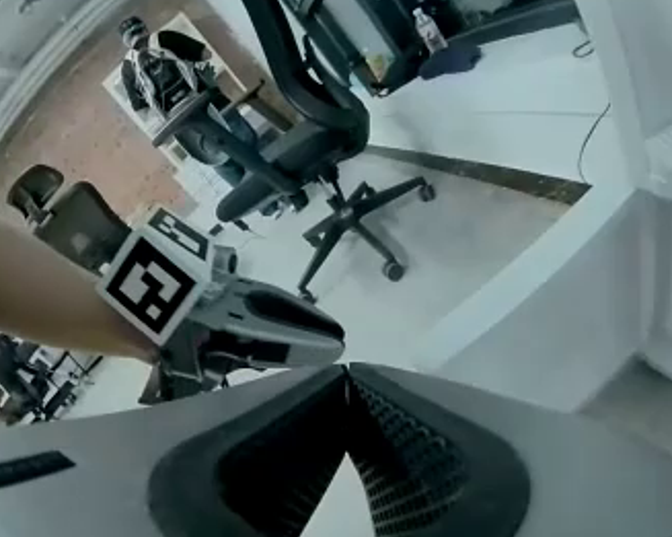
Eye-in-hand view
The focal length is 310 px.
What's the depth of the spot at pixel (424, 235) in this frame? roughly 104.0 cm
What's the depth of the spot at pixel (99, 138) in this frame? roughly 244.1 cm
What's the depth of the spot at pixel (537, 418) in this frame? roughly 7.0 cm
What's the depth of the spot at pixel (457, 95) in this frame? roughly 78.3 cm
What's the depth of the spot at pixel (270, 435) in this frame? roughly 7.5 cm
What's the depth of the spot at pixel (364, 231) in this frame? roughly 106.8 cm
